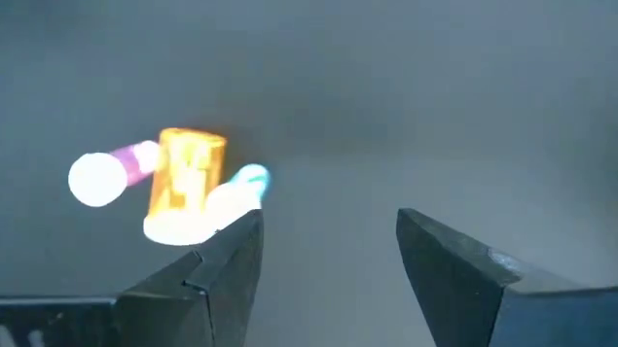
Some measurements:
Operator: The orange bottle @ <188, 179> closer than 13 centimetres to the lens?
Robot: no
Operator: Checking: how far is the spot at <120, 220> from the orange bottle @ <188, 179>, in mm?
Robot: Just about 91 millimetres.
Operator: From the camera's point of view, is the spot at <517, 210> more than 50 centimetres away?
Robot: no
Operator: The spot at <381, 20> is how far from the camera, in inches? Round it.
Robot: The spot at <381, 20> sits about 8 inches away.
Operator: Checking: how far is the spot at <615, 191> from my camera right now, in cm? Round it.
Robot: It's about 22 centimetres away.
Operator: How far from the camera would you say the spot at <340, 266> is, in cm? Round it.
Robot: I'd say 25 centimetres.
